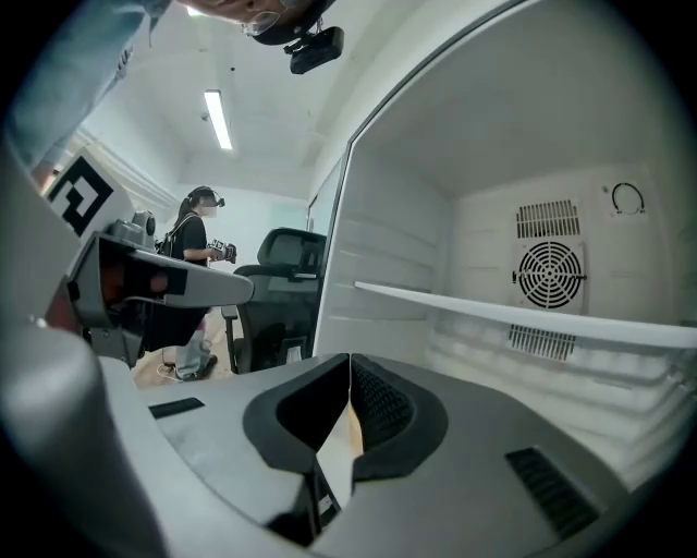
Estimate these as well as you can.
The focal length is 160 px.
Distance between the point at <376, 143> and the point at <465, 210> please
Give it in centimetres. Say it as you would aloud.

nineteen centimetres

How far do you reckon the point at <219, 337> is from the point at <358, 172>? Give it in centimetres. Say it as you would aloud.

two hundred thirty-one centimetres

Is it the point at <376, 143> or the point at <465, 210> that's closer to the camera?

the point at <376, 143>

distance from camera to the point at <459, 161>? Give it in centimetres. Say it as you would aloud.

eighteen centimetres

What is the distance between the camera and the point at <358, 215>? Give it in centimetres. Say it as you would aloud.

twenty-one centimetres

